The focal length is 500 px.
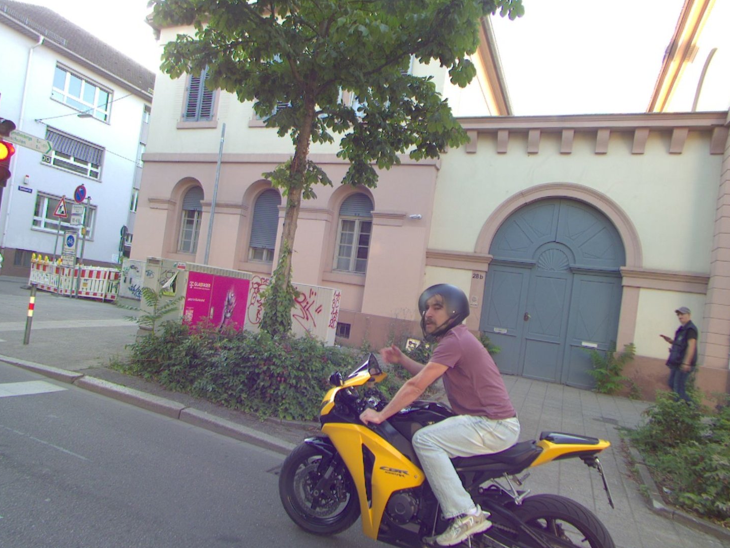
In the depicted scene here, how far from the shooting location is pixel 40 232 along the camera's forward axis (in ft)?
75.8

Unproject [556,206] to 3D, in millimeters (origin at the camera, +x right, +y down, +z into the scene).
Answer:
(4191, -1431, 11295)

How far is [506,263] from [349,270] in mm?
3836

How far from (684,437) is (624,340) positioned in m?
4.00

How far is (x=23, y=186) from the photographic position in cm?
2222

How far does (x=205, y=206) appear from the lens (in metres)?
14.1

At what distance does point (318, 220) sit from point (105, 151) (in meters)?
19.1

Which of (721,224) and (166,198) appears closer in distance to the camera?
(721,224)

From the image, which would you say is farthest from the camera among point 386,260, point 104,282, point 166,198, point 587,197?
point 104,282

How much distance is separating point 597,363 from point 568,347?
0.64 metres

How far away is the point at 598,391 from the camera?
1035 cm

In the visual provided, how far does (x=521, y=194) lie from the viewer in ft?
37.2

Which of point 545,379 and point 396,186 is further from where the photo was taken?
point 396,186

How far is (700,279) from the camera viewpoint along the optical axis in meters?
9.94

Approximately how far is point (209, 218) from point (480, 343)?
490 inches

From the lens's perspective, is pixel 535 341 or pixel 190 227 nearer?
pixel 535 341

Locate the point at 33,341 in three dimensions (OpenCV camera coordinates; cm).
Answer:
(-542, 106, 776)

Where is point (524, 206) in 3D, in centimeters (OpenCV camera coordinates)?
(356, -146, 1149)

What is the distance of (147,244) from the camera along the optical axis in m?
14.8

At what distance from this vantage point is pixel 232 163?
45.5 feet

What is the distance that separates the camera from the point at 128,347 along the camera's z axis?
26.9ft

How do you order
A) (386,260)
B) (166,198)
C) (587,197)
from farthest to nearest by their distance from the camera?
(166,198), (386,260), (587,197)

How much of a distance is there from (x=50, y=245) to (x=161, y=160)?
13.0 m
